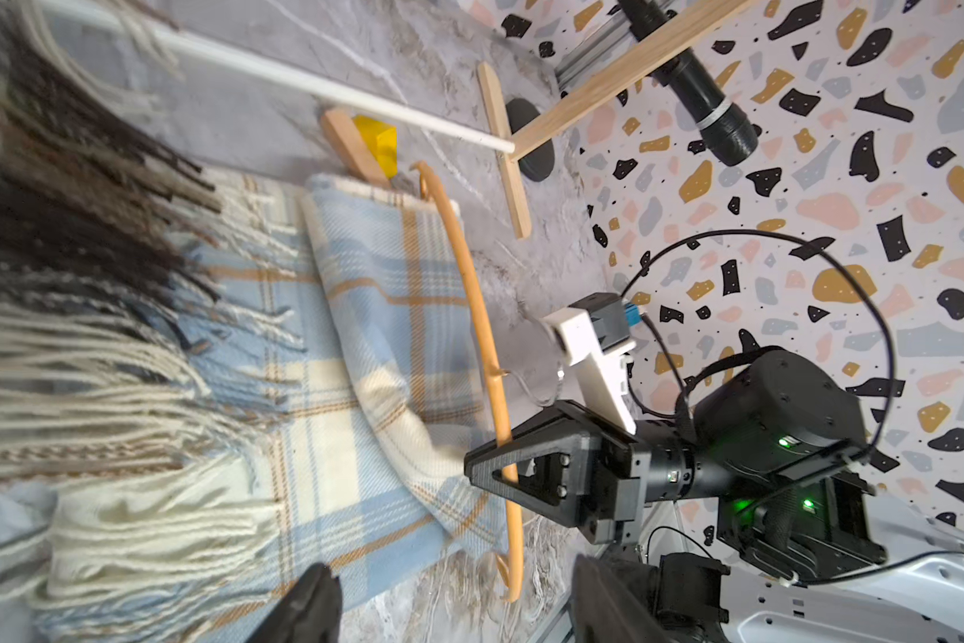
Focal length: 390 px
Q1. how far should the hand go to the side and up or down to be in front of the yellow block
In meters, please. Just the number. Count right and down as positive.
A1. [-0.073, -0.101]

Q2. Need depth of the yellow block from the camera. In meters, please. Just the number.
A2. 0.355

